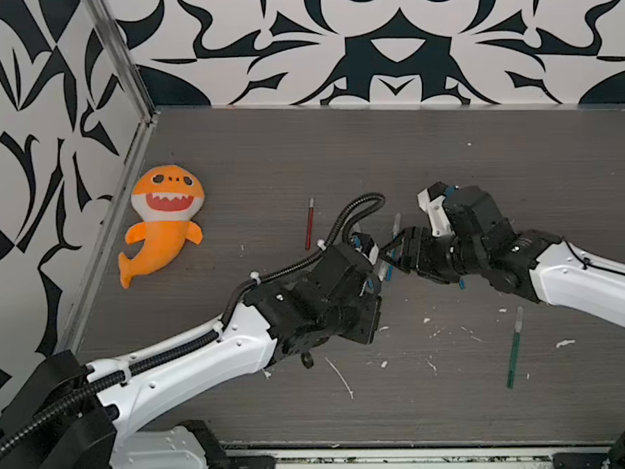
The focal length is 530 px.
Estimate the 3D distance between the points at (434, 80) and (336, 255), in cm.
68.8
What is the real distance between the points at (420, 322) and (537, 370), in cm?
20.3
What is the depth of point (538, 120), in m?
1.244
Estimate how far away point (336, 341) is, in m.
0.891
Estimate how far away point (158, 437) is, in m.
0.594
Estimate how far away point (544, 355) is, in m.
0.874
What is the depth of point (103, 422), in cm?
41.8
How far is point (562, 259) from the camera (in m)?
0.602
